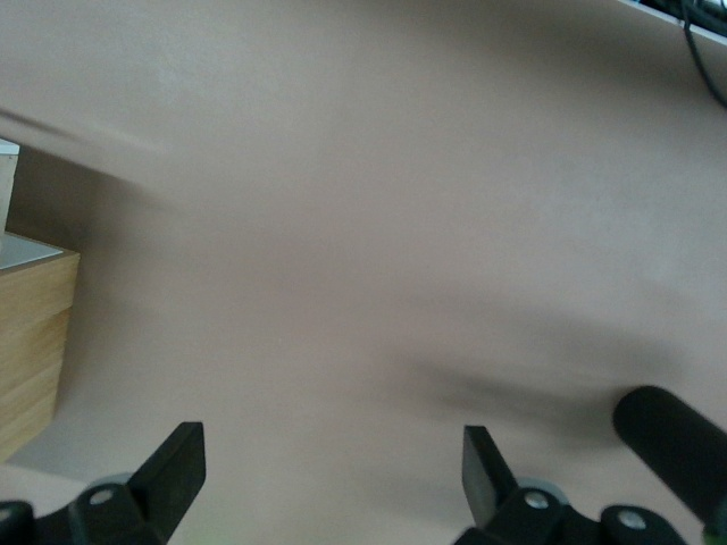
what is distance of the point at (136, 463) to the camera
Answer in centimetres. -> 63.0 cm
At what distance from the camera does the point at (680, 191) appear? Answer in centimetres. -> 55.7 cm
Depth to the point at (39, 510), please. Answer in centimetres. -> 64.4 cm
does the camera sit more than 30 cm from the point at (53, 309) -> Yes
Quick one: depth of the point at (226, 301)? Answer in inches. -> 22.8 in
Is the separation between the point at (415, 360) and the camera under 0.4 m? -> No
